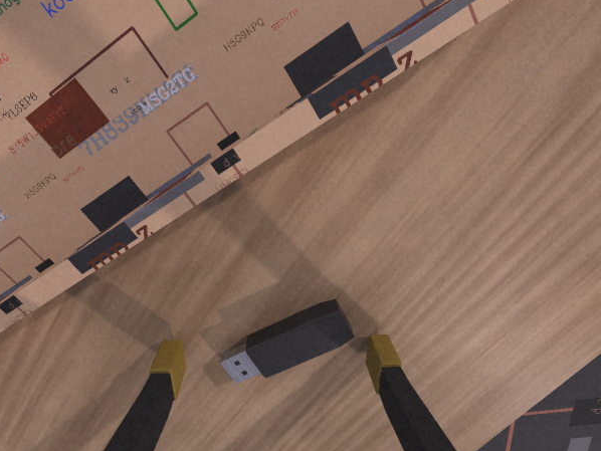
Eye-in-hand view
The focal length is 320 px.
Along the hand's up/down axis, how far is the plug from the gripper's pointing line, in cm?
1.0 centimetres up
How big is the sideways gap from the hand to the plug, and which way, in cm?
0.5 centimetres right
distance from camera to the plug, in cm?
About 11.3 centimetres
